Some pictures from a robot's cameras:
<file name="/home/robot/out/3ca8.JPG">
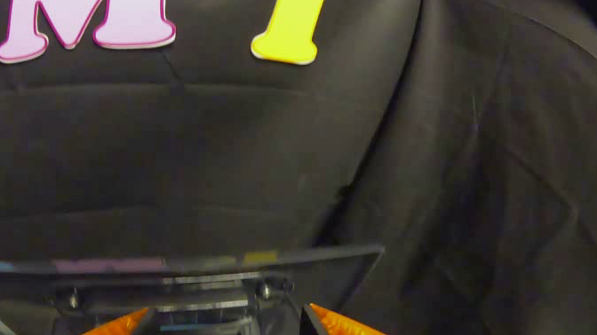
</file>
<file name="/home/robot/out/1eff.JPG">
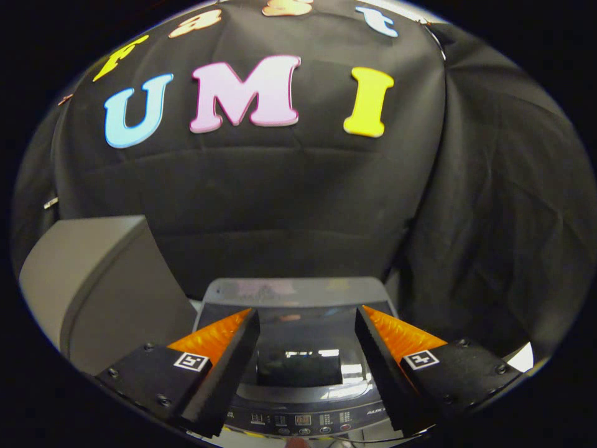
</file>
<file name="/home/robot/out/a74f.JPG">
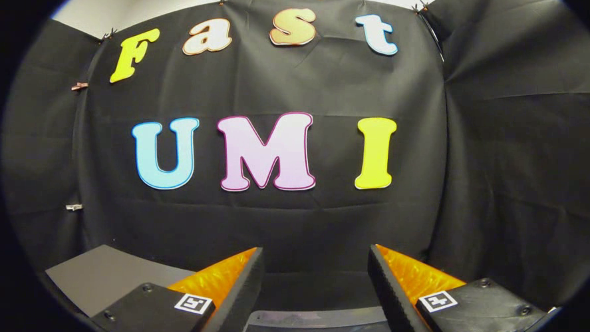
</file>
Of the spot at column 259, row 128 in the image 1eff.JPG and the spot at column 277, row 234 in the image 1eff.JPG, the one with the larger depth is the spot at column 277, row 234 in the image 1eff.JPG.
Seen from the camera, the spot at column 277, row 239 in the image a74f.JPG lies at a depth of 0.810 m.
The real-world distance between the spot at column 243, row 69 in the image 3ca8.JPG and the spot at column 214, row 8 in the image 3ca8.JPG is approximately 0.160 m.
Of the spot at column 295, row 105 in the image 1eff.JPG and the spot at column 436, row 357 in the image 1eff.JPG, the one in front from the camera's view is the spot at column 436, row 357 in the image 1eff.JPG.
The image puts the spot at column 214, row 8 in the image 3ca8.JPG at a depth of 0.463 m.
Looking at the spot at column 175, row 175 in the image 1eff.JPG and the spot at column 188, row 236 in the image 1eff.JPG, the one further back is the spot at column 188, row 236 in the image 1eff.JPG.
